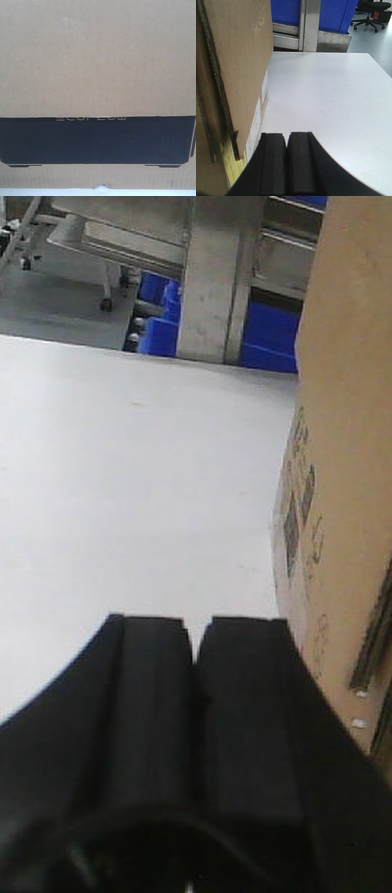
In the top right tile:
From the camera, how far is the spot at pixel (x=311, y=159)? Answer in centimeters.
8.5 centimeters
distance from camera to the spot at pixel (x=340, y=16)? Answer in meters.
0.746 meters
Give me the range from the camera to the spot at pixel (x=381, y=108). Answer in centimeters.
45.9 centimeters
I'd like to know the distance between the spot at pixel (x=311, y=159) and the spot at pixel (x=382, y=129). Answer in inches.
14.0 inches
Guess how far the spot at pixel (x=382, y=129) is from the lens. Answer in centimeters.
40.0 centimeters
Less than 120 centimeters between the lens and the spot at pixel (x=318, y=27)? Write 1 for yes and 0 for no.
1
